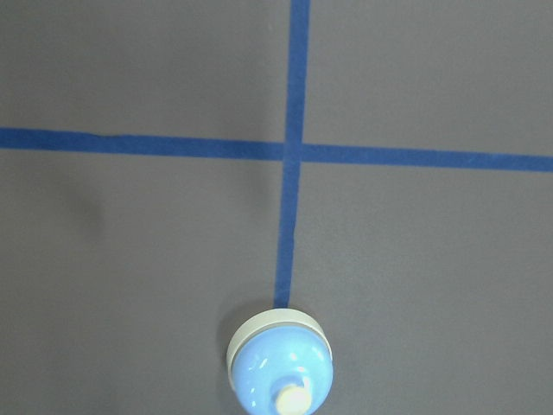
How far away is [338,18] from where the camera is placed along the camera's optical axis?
23.2cm

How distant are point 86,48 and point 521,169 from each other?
288 millimetres

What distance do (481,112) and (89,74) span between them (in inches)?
9.52

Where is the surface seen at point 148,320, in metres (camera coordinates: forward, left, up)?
(0.257, 0.082, -0.071)

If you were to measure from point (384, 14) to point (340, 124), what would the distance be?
68mm

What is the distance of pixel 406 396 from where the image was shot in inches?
12.32

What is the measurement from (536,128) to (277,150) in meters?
0.183

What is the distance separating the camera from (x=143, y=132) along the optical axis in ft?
0.747

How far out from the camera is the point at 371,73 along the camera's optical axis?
24.4 centimetres

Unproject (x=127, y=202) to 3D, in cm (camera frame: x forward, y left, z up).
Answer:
(23.6, 8.8, 0.4)

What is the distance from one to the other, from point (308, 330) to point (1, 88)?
0.721 ft

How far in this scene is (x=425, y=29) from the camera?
0.798 ft

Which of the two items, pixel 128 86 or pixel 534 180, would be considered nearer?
pixel 128 86

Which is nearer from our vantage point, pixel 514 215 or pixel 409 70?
pixel 409 70

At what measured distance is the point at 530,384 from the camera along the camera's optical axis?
331mm

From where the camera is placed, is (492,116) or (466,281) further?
(466,281)

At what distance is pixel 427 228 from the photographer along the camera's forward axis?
0.280 m

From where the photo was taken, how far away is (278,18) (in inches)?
8.89

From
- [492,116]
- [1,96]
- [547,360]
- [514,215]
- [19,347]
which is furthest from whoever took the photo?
[547,360]

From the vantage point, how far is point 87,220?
9.22 inches

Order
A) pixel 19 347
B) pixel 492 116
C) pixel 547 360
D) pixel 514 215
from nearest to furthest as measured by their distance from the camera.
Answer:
pixel 19 347
pixel 492 116
pixel 514 215
pixel 547 360

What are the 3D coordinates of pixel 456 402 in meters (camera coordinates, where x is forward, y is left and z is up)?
(0.322, -0.145, -0.155)

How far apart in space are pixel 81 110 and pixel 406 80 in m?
0.191
